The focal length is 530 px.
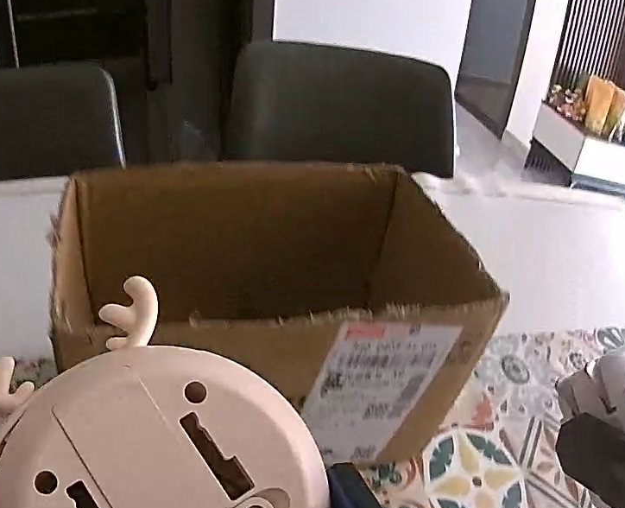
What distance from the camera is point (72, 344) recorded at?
8.34 inches

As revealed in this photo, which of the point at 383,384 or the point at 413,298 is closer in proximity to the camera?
the point at 383,384

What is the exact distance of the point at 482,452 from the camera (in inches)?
15.29

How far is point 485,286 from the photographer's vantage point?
299 millimetres

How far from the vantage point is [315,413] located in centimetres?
29.0

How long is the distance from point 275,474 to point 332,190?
0.30 meters

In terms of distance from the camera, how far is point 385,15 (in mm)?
1440

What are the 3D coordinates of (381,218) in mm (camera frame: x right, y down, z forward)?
(53, -28, 407)

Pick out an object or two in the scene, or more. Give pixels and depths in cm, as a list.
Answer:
- round pink reindeer toy [158, 506]: 8.7 cm
- tablecloth [495, 491]: 36.2 cm

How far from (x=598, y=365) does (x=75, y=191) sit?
11.95 inches

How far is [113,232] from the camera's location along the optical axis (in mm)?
348

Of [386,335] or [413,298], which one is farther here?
[413,298]

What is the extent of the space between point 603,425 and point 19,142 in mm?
691

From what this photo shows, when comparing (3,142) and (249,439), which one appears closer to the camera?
(249,439)

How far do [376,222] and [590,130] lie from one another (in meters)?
2.54

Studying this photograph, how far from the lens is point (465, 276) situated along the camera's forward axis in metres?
0.32

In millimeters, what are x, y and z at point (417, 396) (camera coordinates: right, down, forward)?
(66, 82, 309)

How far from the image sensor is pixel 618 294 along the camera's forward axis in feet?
2.03
